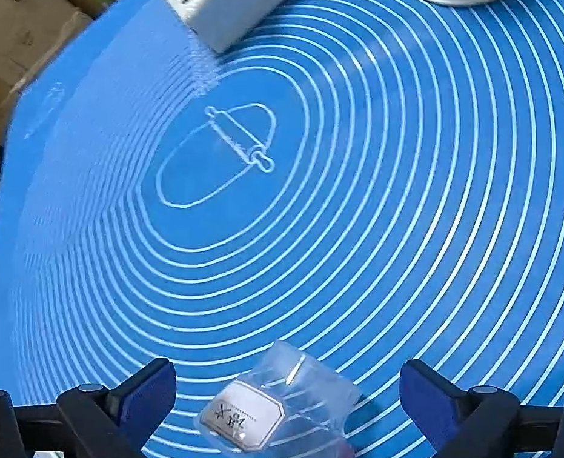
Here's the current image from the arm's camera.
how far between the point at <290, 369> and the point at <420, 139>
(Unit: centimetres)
12.9 centimeters.
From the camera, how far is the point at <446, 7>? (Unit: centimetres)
23.4 centimeters.
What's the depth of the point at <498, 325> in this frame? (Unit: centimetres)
16.8 centimeters.
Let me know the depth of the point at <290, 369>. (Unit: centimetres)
16.6 centimeters.
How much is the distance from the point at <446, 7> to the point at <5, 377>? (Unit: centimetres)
46.4 centimeters.
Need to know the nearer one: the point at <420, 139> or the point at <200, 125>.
The point at <420, 139>.
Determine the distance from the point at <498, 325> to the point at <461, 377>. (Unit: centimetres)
2.6 centimeters.
